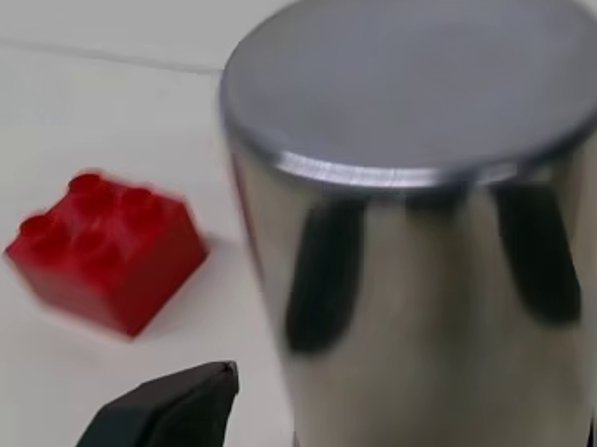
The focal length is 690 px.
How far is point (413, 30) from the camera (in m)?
0.09
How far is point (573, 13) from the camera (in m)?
0.10
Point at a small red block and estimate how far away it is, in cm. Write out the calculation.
Position in the image: (114, 249)
Edges: (55, 306), (156, 192)
Size in the image = sqrt((156 - 55)^2 + (306 - 192)^2) = 152 px
Actual size: about 3.9 cm
Distance = focal length * actual size / size in the image = 690 * 3.9 / 152 = 17.7 cm
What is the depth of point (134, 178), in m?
0.21
